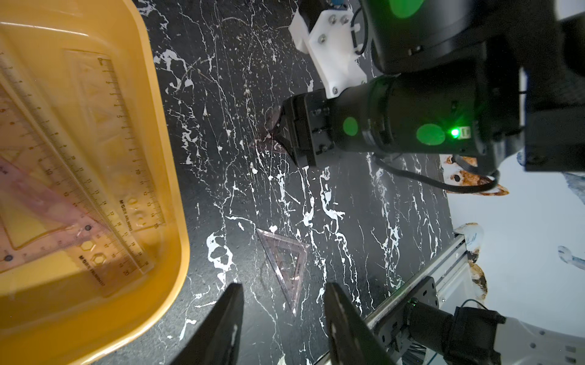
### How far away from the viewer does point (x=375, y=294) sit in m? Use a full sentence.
Seen from the camera, point (x=375, y=294) lies at a depth of 0.350 meters.

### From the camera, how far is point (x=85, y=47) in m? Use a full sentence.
The estimated depth of point (x=85, y=47) from the camera is 0.178 meters.

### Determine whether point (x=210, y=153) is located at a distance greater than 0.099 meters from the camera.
yes

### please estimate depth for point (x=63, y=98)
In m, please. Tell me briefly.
Point (x=63, y=98) has a depth from the camera of 0.169 meters.

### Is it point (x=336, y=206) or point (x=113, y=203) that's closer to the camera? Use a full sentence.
Measured from the camera, the closer of point (x=336, y=206) and point (x=113, y=203) is point (x=113, y=203).

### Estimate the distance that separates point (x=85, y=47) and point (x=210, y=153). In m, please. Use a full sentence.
The direct distance between point (x=85, y=47) and point (x=210, y=153) works out to 0.132 meters.

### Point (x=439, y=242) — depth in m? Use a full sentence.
From the look of it, point (x=439, y=242) is 0.478 meters from the camera.

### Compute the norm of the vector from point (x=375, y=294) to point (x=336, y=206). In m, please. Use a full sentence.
Taking depth into account, point (x=375, y=294) and point (x=336, y=206) are 0.166 meters apart.

